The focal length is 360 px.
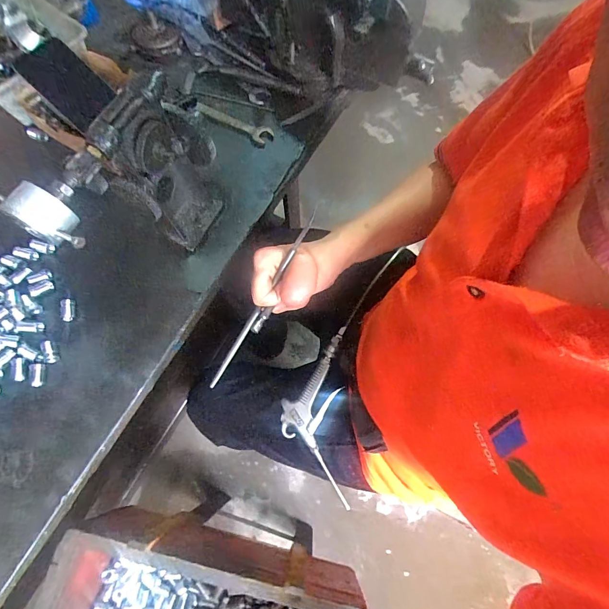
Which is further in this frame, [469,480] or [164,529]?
[164,529]

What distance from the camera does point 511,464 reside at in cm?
20.6

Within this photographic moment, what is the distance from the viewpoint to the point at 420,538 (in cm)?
86.8

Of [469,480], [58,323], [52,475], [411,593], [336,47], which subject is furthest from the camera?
[411,593]

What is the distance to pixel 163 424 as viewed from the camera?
86.2cm

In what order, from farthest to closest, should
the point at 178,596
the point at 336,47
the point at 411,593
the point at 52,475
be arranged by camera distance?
the point at 411,593
the point at 336,47
the point at 178,596
the point at 52,475

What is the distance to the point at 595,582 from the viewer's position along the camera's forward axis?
15.6 cm

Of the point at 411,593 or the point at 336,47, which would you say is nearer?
the point at 336,47

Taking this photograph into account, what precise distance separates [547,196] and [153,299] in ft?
1.38

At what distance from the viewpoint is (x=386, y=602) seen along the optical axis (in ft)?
2.67

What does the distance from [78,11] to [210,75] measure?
224mm

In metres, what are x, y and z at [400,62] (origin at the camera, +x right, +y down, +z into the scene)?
(0.147, -0.366, 0.558)

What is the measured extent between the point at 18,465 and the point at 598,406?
1.710 ft

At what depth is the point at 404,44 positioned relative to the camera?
1.738 ft

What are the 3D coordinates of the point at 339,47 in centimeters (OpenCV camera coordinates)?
(5.3, -38.1, 54.9)

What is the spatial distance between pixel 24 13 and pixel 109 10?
121 millimetres

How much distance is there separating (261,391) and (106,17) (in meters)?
0.63

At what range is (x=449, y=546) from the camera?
0.86 metres

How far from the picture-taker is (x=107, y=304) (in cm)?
45.6

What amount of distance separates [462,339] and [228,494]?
86.3cm

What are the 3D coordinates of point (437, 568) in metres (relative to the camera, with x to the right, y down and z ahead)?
(0.323, 0.640, 0.844)

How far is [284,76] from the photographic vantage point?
599mm

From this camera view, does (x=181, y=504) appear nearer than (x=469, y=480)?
No
